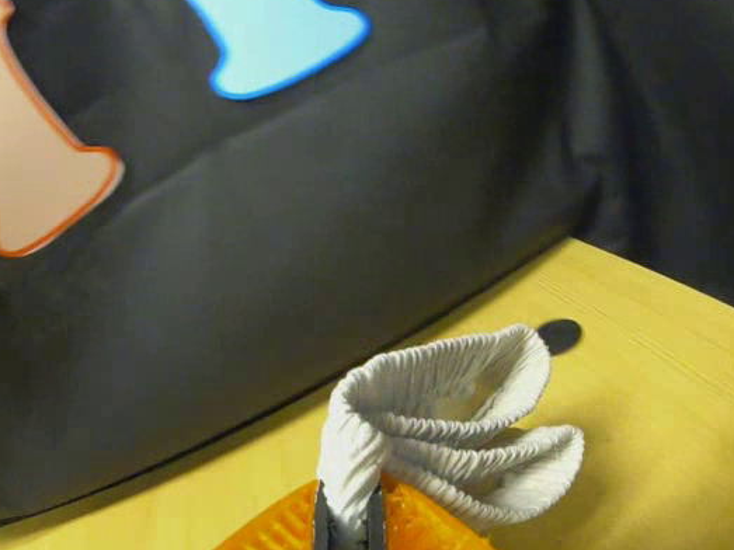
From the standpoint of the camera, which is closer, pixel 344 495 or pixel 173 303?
pixel 344 495

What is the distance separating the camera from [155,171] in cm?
38.9

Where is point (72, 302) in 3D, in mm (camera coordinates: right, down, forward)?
(-309, 30, 400)

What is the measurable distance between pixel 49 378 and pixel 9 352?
0.061 metres

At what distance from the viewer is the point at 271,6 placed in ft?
1.206

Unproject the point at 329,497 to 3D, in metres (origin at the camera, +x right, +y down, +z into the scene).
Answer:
(-0.011, 0.075, 0.119)

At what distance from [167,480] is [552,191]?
633 millimetres

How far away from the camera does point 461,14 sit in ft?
1.404

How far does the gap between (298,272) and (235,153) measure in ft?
0.482

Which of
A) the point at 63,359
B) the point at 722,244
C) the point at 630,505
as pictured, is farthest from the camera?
the point at 722,244

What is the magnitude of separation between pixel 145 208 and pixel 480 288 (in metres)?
0.393

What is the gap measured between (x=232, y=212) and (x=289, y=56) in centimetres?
18.4

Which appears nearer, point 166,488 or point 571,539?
point 571,539

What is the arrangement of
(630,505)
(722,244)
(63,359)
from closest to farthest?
(630,505)
(63,359)
(722,244)

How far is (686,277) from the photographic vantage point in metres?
0.609

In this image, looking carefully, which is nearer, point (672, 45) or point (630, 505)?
point (630, 505)

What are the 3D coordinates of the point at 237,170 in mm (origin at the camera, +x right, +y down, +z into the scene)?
(-120, -113, 402)

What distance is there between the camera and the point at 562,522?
237mm

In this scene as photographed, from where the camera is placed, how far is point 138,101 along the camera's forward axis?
0.364 meters

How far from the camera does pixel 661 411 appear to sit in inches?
10.87

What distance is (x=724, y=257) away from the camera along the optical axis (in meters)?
0.557

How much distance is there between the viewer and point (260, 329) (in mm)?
452

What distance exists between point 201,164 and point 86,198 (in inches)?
4.78
